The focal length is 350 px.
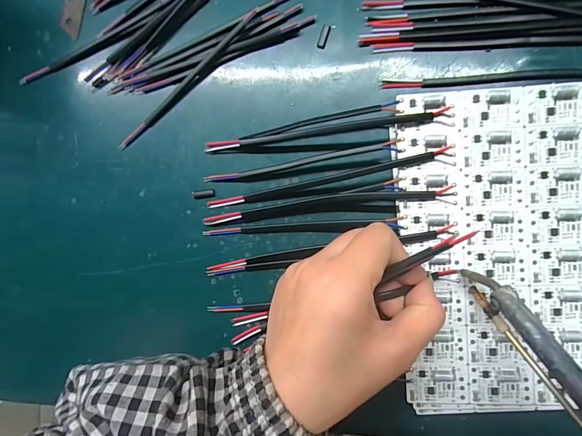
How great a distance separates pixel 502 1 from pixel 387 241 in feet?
0.616

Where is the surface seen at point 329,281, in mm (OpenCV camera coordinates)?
(19, 32, 173)

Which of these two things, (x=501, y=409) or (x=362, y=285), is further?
(x=501, y=409)

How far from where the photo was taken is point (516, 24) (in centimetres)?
22.8

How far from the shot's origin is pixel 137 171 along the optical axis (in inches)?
10.96

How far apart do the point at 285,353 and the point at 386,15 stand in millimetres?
232

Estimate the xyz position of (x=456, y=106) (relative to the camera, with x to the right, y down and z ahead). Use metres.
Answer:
(0.109, -0.073, 0.222)

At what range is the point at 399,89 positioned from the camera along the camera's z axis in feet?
0.800

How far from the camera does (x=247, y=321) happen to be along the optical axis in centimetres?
26.5

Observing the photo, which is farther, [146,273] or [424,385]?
[146,273]

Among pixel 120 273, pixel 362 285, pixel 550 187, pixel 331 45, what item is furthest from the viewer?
pixel 120 273

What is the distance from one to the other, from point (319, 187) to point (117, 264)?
166 mm

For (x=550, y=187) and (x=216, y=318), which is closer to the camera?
(x=550, y=187)

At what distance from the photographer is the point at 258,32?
0.258 meters

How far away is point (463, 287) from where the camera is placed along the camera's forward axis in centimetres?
22.4

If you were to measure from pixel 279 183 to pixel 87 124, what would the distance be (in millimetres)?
160

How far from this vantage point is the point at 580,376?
158 mm

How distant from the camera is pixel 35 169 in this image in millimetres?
294

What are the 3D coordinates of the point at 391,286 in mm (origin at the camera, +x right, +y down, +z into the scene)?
(62, 42, 211)

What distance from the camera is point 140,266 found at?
0.277 m

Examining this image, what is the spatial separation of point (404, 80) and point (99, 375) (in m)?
0.278

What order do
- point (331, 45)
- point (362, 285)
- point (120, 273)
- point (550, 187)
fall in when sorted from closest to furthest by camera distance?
point (362, 285)
point (550, 187)
point (331, 45)
point (120, 273)

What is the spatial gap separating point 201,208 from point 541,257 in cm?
23.6
